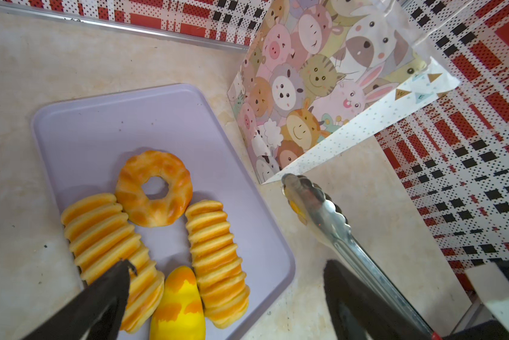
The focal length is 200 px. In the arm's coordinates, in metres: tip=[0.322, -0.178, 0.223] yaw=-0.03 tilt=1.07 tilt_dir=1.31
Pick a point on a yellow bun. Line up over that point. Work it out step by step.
Yellow bun: at (178, 307)
Spot straight below the gripper: (165, 285)
Gap right in the image ≈ 0.016 m
Gap up in the image ≈ -0.020 m
Image right, in the arm's axes = (cos(yaw), sin(yaw)) = (cos(-0.03), sin(-0.03)) = (1.000, -0.030)
Image up, in the arm's axes = (-sin(yaw), cos(yaw)) = (0.030, 1.000)
Move = gap right × image right + gap up × image up = 0.016 × (1.000, -0.030) + (-0.020) × (0.030, 1.000) = (0.015, -0.020) m
Goal = tip + move = (0.322, -0.178) + (0.015, -0.020) = (0.337, -0.198) m
Length of the move = √(0.015² + (-0.020)²) = 0.025 m
Lined up already (within 0.02 m)? 0.025 ≥ 0.02, so no
